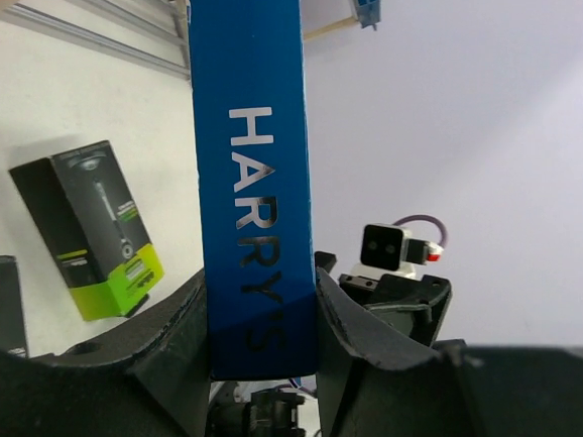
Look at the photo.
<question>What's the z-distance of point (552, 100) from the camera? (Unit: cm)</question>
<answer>72.4 centimeters</answer>
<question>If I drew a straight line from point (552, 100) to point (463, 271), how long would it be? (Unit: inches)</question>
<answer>13.9 inches</answer>
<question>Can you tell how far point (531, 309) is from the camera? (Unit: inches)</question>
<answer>31.2 inches</answer>
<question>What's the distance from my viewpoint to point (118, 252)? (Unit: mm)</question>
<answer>434 millimeters</answer>
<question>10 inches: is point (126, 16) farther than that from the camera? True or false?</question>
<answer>true</answer>
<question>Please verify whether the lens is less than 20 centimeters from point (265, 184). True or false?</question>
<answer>true</answer>
